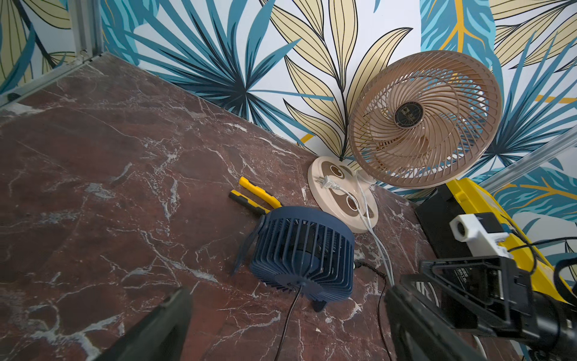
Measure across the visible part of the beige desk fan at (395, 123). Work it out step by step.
Actual size ≈ 23.3 cm
Edges: (370, 81), (433, 186)
Apparent size = √((433 − 370)² + (186 − 81)²) = 122 px
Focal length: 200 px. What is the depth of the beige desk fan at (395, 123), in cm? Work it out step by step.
Depth = focal length × actual size / apparent size = 200 × 23.3 / 122 = 38.2 cm
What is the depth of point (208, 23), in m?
0.413
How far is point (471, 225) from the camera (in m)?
0.285
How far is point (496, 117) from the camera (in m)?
0.300
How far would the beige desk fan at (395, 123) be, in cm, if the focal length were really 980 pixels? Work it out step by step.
Depth = focal length × actual size / apparent size = 980 × 23.3 / 122 = 187.2 cm
